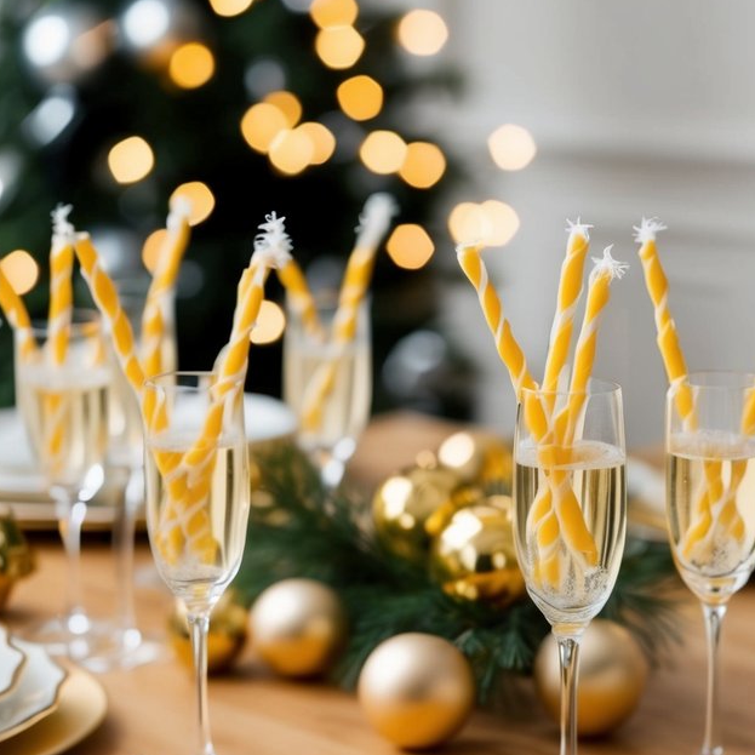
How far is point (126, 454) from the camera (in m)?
1.354
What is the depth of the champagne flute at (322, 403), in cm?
147.5
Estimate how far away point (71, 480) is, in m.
1.264
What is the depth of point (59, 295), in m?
1.206
